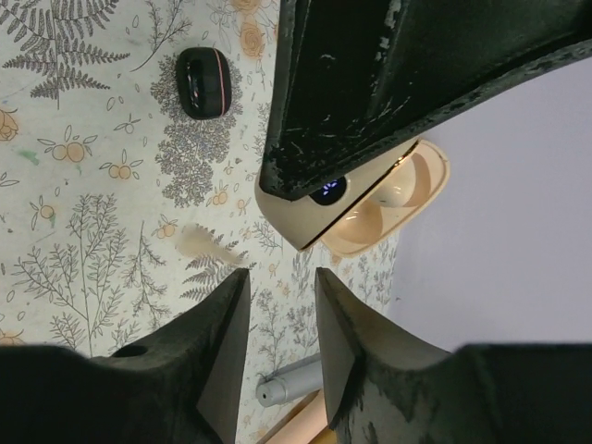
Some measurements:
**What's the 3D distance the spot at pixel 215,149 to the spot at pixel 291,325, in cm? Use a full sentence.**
The distance from the spot at pixel 215,149 to the spot at pixel 291,325 is 23.9 cm.

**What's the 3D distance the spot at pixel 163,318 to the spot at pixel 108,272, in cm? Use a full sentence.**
The distance from the spot at pixel 163,318 to the spot at pixel 108,272 is 6.9 cm.

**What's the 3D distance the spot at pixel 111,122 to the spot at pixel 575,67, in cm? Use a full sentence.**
The distance from the spot at pixel 111,122 to the spot at pixel 575,67 is 55.2 cm.

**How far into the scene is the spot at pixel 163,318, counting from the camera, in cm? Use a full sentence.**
Along the camera's viewing axis, the spot at pixel 163,318 is 33.7 cm out.

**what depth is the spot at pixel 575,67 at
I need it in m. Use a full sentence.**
Along the camera's viewing axis, the spot at pixel 575,67 is 0.513 m out.

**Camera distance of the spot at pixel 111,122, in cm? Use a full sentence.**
The camera sees the spot at pixel 111,122 at a depth of 27.3 cm.

